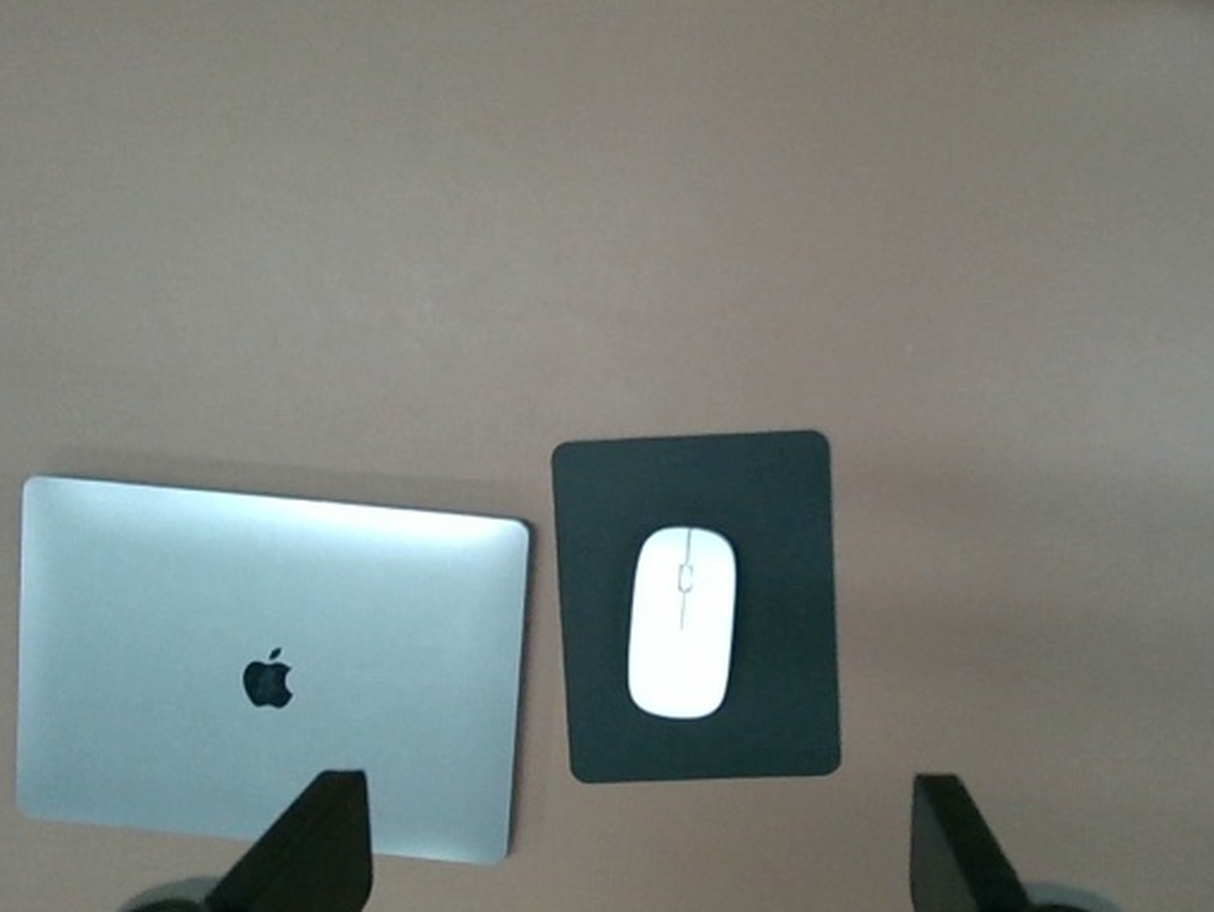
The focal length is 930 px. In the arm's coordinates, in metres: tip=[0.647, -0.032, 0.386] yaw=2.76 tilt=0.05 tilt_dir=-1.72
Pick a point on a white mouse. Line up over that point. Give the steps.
White mouse: at (686, 567)
Spot straight below the gripper: (689, 553)
Offset right in the image ≈ -0.001 m
Offset up in the image ≈ -0.008 m
Image right, in the arm's axes = (cos(yaw), sin(yaw)) = (cos(2.76), sin(2.76)) = (-0.928, 0.372)
Image up, in the arm's axes = (-sin(yaw), cos(yaw)) = (-0.372, -0.928)
Move = offset right × image right + offset up × image up = -0.001 × (-0.928, 0.372) + (-0.008) × (-0.372, -0.928) = (0.004, 0.007) m
Goal = tip + move = (0.647, -0.032) + (0.004, 0.007) = (0.651, -0.025) m
Length of the move = √(0.004² + 0.007²) = 0.008 m
Lined up already (within 0.02 m)? 0.008 < 0.02, so yes
